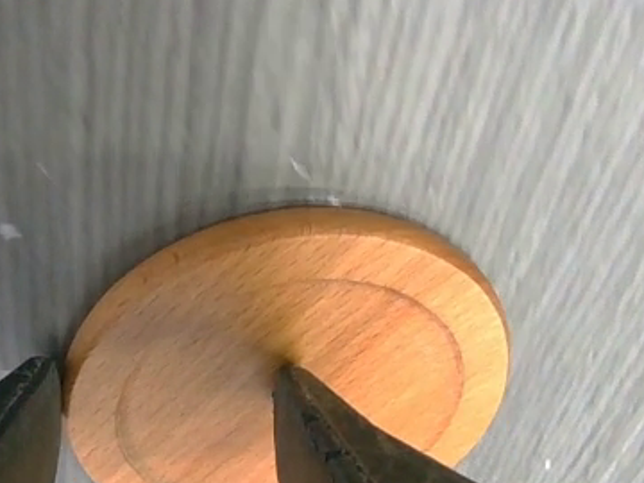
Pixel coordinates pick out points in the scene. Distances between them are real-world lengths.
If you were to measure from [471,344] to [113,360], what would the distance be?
69 mm

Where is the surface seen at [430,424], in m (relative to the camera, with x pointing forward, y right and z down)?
(0.168, 0.022, 0.039)

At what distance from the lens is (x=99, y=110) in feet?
0.378

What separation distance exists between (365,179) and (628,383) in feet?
0.292

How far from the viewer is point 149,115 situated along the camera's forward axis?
4.65 inches

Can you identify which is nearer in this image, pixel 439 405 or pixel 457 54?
pixel 457 54

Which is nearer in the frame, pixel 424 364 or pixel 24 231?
pixel 24 231

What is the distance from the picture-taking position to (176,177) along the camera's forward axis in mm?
125

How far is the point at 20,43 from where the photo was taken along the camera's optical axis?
10.6 centimetres

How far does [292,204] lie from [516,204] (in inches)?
1.60

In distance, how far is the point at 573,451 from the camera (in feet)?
0.648

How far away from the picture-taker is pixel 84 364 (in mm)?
136

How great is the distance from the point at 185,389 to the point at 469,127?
2.72 inches

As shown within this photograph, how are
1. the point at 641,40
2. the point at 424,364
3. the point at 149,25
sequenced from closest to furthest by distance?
the point at 149,25 → the point at 641,40 → the point at 424,364

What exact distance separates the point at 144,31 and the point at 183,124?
0.016 meters

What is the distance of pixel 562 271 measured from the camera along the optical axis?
15.9cm

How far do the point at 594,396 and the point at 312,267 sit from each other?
3.34 inches

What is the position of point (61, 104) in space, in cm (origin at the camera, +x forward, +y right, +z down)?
(11.3, -3.9, -2.1)

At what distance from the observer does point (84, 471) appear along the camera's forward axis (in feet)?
0.498

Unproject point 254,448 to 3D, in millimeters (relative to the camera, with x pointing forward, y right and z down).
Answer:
(161, -14, 43)

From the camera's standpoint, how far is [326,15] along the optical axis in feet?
0.381

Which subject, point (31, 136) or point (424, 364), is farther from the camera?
point (424, 364)

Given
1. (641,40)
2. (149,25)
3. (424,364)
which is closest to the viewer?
(149,25)
